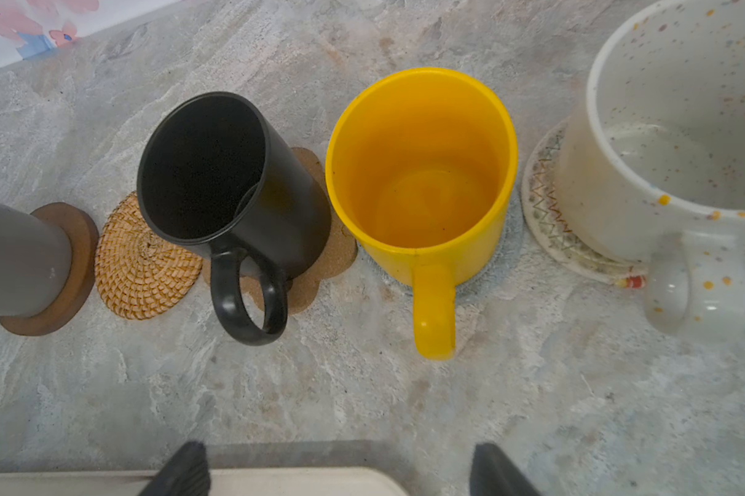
To center the speckled mug at (725,117) on the tool axis, the gripper moves 19.3 cm right and 4.3 cm up.
The off-center distance of the cream coaster at (545,194) from the gripper centerline is 12.8 cm right.
The approach-axis offset between the TCP and the cream coaster at (545,194) is 16.8 cm.
